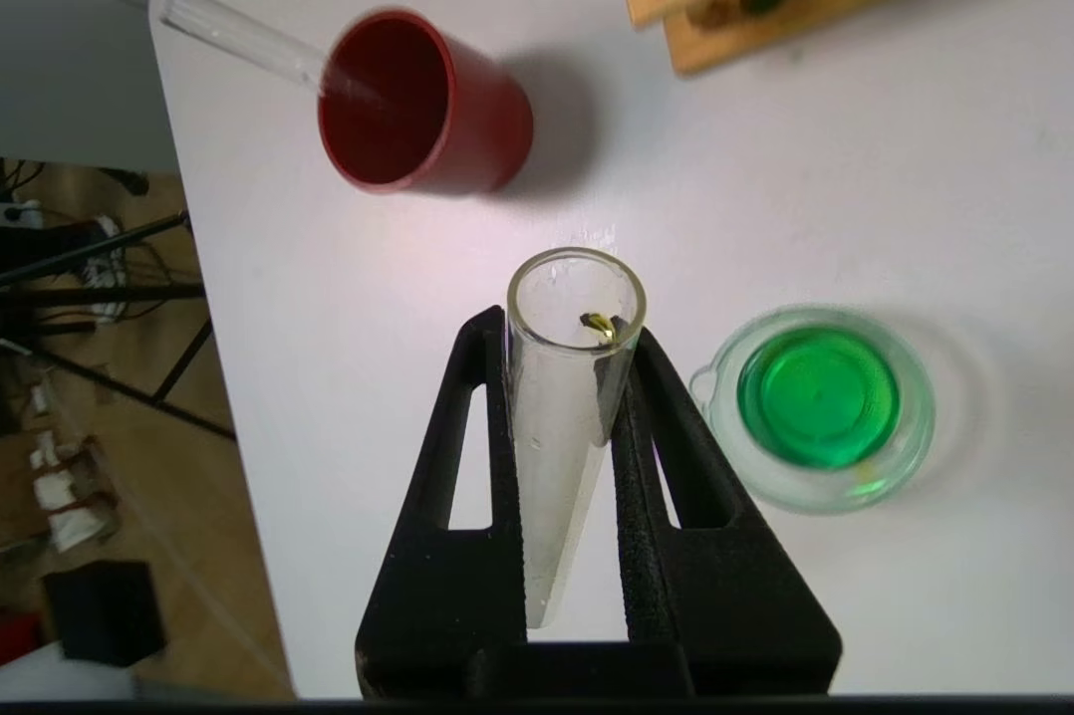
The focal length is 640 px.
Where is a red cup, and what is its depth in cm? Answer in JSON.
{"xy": [425, 120], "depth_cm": 37.4}
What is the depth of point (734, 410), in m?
0.324
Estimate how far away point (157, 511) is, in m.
1.984
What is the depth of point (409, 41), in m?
0.311
